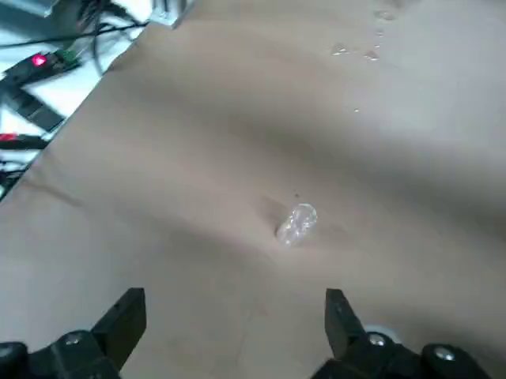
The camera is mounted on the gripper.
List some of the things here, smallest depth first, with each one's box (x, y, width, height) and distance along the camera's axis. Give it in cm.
- clear plastic cup: [276, 204, 42, 43]; 36.9 cm
- black electronic device: [0, 51, 81, 81]; 39.6 cm

